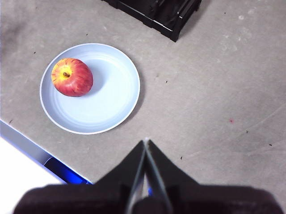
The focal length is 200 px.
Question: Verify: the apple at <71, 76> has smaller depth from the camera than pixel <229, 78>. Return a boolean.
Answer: True

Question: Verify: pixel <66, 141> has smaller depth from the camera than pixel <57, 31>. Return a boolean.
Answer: True

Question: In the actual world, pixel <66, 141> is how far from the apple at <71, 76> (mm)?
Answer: 130

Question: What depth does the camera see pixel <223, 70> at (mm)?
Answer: 457

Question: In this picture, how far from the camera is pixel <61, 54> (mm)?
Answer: 414

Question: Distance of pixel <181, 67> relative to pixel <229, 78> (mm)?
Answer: 110

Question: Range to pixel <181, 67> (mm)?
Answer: 456

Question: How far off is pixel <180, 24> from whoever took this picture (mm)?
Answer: 416

